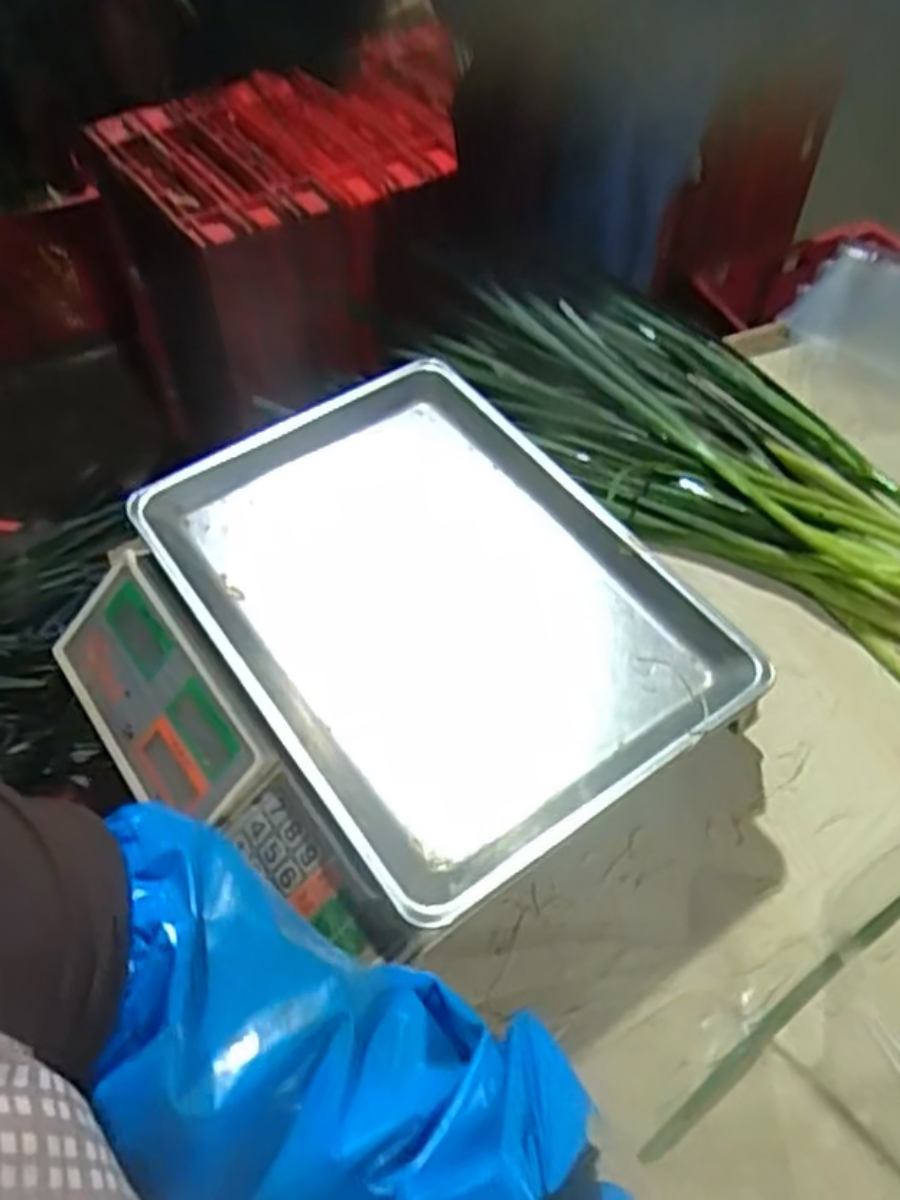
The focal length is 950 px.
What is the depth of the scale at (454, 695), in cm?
59.1
